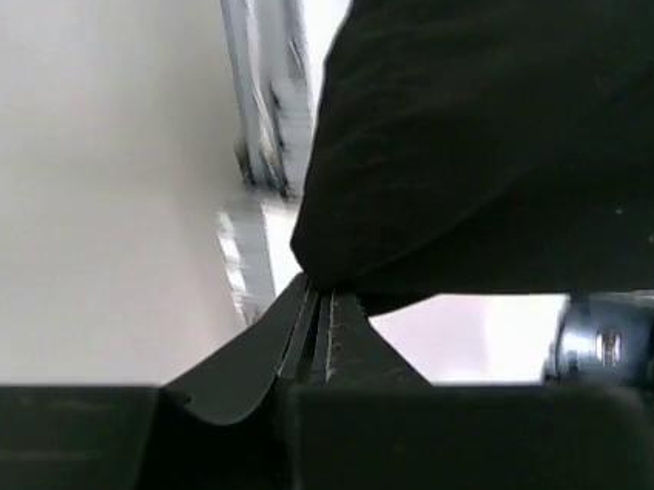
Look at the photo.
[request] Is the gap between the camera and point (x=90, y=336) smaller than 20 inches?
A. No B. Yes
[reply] B
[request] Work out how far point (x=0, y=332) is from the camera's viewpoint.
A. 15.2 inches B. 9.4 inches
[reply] B
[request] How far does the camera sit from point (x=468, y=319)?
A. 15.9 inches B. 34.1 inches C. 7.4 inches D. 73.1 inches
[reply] A
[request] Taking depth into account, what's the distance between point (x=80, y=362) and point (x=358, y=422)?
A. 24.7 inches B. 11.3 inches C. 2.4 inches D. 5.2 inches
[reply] B
